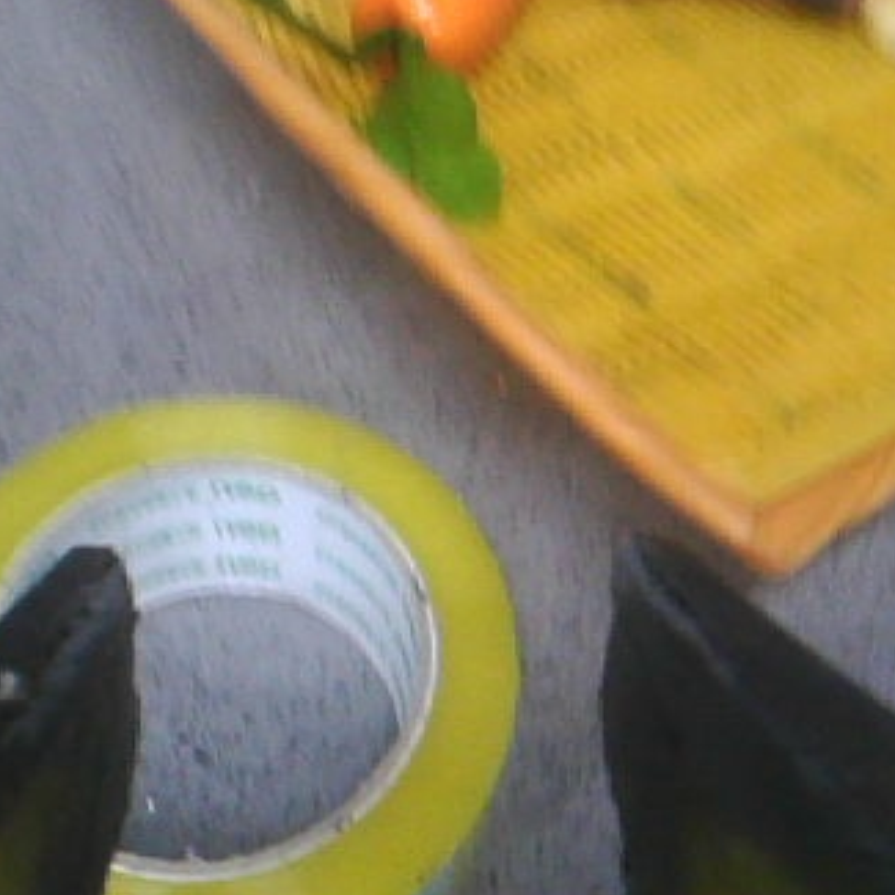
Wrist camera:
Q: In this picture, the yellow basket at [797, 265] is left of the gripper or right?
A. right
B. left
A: A
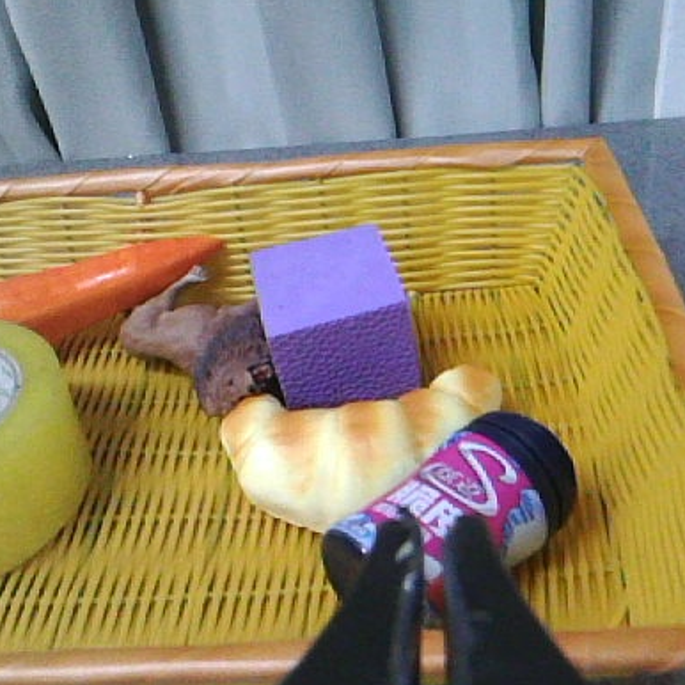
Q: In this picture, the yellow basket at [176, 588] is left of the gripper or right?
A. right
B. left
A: B
